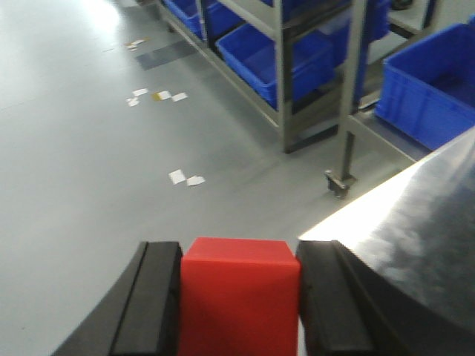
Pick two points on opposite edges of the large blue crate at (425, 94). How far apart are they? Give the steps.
Actual size ~ 28.6 cm
Endpoints: (425, 38), (425, 144)
Size in pixels = 144 - 38 = 106 px
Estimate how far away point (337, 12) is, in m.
1.129
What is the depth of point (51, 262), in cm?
119.9
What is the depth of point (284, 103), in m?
1.262
